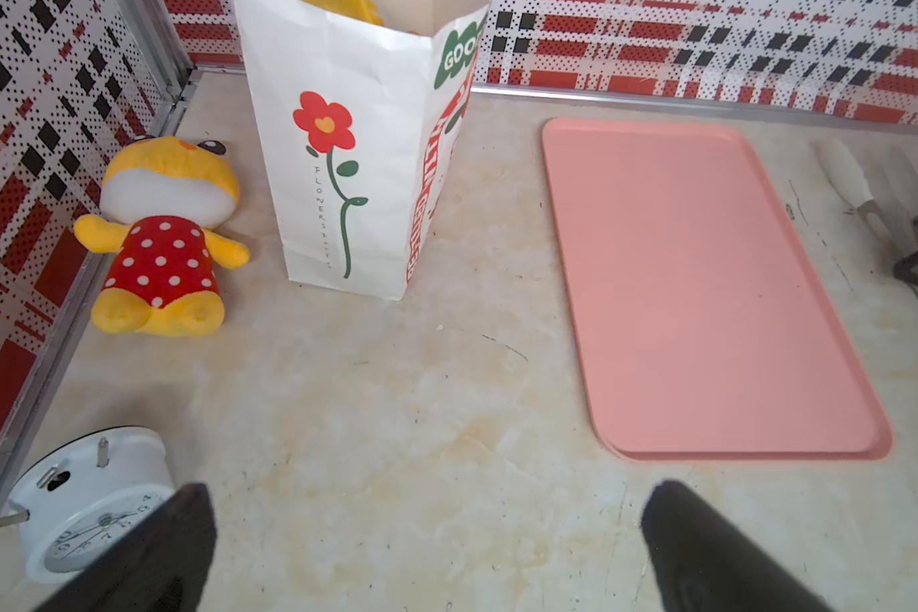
[request] Would it be wrong to say the gripper is to the right of the plush toy in the wrist camera image?
A: no
B: yes
[reply] A
[request] Going by the picture, should the plush toy be shifted left or right to make it less off-centre?
A: right
B: left
[reply] A
